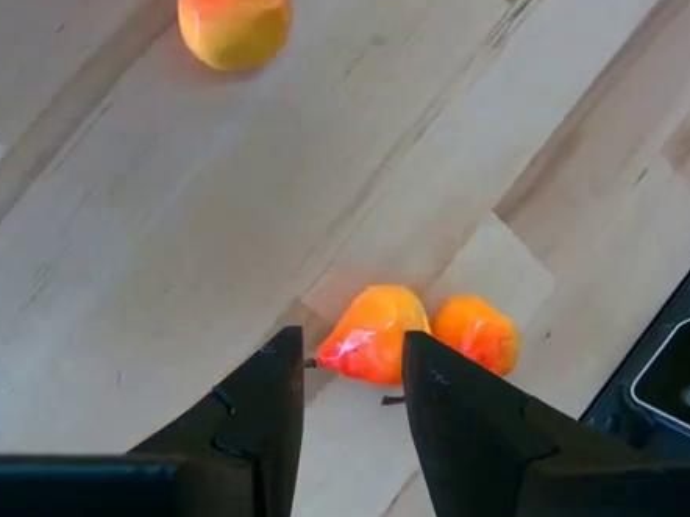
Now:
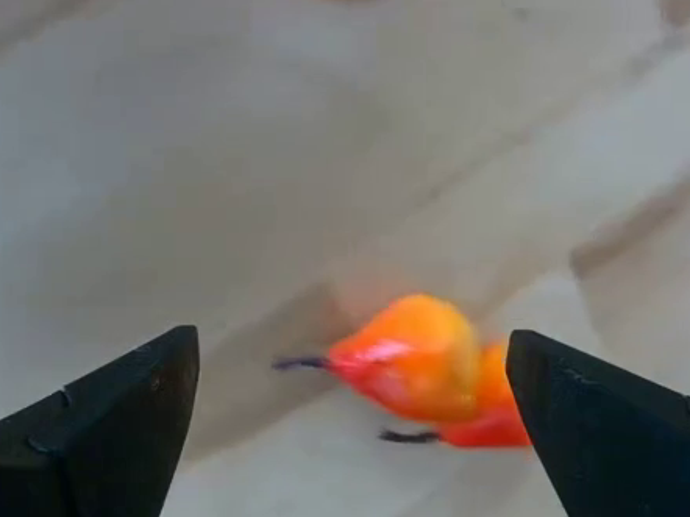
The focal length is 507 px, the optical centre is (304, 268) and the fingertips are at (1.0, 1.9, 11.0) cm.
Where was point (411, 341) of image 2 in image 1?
[372, 326]
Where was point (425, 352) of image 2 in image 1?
[384, 331]
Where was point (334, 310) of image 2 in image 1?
[314, 315]
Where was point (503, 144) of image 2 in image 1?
[403, 142]
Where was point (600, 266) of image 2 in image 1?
[523, 205]
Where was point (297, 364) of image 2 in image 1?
[304, 367]
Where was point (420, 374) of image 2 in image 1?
[386, 349]
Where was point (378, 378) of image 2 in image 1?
[357, 362]
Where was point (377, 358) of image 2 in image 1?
[351, 347]
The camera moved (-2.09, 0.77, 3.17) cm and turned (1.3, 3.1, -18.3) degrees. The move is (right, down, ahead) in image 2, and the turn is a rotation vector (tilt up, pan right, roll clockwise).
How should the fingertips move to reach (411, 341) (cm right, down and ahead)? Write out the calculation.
Match in image 1: (372, 326)
Lens distortion: small
Without the rotation = (372, 326) rotated by (-1.3, -3.1, 18.3) degrees = (322, 351)
Shift in x = 322 - 411 = -89 px
Pixels from centre = 322 - 304 = 18 px
Depth = (focal length * move right - pixels from centre * move ahead) / shift = (507 * (-2.09) - 18 * 3.17) / (-89) = (-1059.63 - 57.06) / (-89) = -1116.69 / (-89) = 12.5 cm
Right of the camera = (x - centre x) * depth / focal length = (411 - 304) * 12.5 / 507 = 2.6 cm
Down from the camera = (y - centre y) * depth / focal length = (341 - 268) * 12.5 / 507 = 1.8 cm
Offset = (right, down, depth) - fingertips = (2.6, 1.8, 12.5) - (1.0, 1.9, 11.0) = (1.6, -0.1, 1.5) cm
Between the fingers? no
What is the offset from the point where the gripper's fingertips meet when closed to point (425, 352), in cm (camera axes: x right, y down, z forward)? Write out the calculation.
Match in image 1: (384, 331)
Lens distortion: small
Without the rotation = (384, 331) rotated by (-1.3, -3.1, 18.3) degrees = (331, 360)
Shift in x = 331 - 425 = -94 px
Pixels from centre = 331 - 304 = 27 px
Depth = (focal length * move right - pixels from centre * move ahead) / shift = (507 * (-2.09) - 27 * 3.17) / (-94) = (-1059.63 - 85.59) / (-94) = -1145.22 / (-94) = 12.2 cm
Right of the camera = (x - centre x) * depth / focal length = (425 - 304) * 12.2 / 507 = 2.9 cm
Down from the camera = (y - centre y) * depth / focal length = (352 - 268) * 12.2 / 507 = 2.0 cm
Offset = (right, down, depth) - fingertips = (2.9, 2.0, 12.2) - (1.0, 1.9, 11.0) = (1.9, 0.1, 1.2) cm
Between the fingers? maybe
